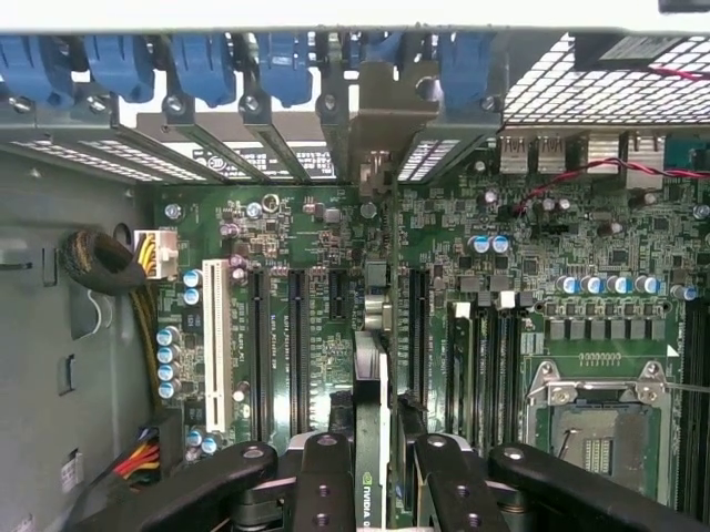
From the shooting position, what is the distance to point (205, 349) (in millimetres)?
218

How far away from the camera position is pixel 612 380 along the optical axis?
0.226 metres

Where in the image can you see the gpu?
(371, 377)

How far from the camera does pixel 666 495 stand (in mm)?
229

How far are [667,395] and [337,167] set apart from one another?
0.207 m

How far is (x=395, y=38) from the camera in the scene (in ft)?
0.333

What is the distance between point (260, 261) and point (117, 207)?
0.231 ft

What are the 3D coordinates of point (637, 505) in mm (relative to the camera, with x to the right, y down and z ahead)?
(50, 42, 76)

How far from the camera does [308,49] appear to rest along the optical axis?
10.4 cm

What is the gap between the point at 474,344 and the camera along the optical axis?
0.740 ft

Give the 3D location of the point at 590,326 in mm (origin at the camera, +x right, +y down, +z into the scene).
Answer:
(122, 28, 223)

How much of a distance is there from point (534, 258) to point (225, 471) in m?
0.186

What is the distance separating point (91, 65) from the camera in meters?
0.101

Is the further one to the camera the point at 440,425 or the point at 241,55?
the point at 440,425

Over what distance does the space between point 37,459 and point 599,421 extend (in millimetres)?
253

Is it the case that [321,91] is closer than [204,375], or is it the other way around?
[321,91]

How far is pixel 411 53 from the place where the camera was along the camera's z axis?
10.5cm

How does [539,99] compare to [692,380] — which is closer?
[539,99]
